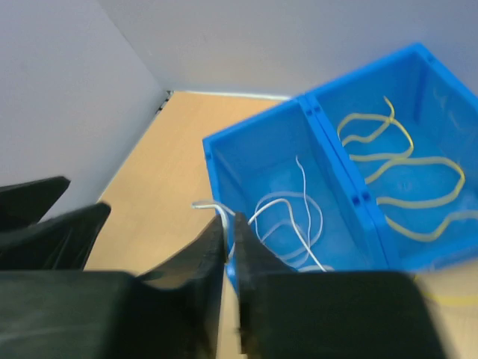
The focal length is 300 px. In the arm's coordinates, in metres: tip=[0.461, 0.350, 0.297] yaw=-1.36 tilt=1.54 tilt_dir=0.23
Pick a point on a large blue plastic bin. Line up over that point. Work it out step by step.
Large blue plastic bin: pixel (435, 108)
Going straight down, the gripper lands at: (317, 325)
Error right in the image: about 0.195 m
Error up in the image: about 0.216 m
Image right, in the arm's axes = (cos(yaw), sin(yaw)) = (cos(-1.36), sin(-1.36)) = (0.209, -0.978)
Image up, in the arm's axes = (-sin(yaw), cos(yaw)) = (0.978, 0.209)
Move = error right * image right + error up * image up = 0.195 * (0.209, -0.978) + 0.216 * (0.978, 0.209) = (0.252, -0.146) m
New position = tip + move = (0.461, 0.350) + (0.252, -0.146) = (0.713, 0.204) m
Length of the move = sqrt(0.252^2 + (-0.146)^2) = 0.291 m
Lined up to begin with (within 0.02 m)? 0.291 >= 0.02, so no
